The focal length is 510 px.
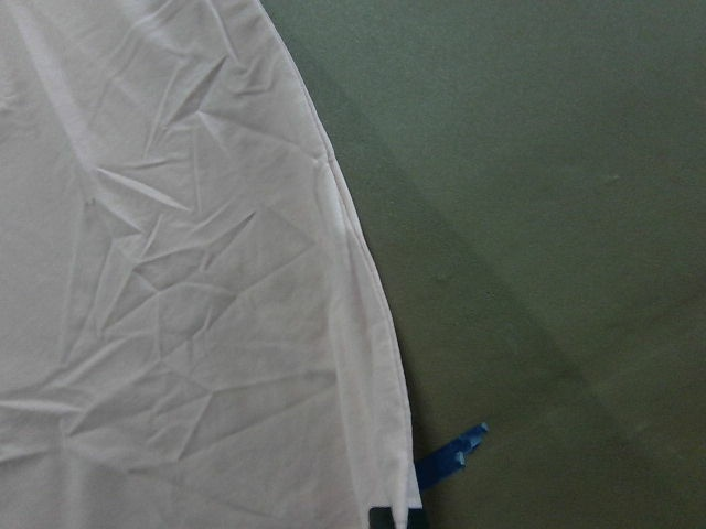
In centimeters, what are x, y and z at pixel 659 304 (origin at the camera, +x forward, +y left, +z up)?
(18.4, -11.0, -1.5)

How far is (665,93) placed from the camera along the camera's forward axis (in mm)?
194

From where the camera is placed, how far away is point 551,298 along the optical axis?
0.629 feet

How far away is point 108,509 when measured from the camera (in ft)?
0.702

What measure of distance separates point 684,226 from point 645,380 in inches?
2.29

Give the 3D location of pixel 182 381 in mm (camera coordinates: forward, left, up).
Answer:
(216, 73, -50)

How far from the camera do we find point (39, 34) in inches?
10.17

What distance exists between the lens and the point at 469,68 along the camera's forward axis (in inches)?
8.31

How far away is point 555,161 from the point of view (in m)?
0.199

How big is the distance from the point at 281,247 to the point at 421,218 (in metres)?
0.059

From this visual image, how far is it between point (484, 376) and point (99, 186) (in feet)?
0.623

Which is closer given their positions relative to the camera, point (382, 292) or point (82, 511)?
point (382, 292)

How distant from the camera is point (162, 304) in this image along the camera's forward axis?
0.728 feet

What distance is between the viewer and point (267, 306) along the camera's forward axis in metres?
0.212

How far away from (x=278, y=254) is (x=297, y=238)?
10mm

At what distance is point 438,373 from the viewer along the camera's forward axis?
0.196 m

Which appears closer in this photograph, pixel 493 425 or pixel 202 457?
pixel 493 425

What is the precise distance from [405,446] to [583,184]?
0.119 m

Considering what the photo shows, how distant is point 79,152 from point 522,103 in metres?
0.201

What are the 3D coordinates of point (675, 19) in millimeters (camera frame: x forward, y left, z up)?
(197, -125, 95)

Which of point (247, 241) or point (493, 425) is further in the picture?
point (247, 241)
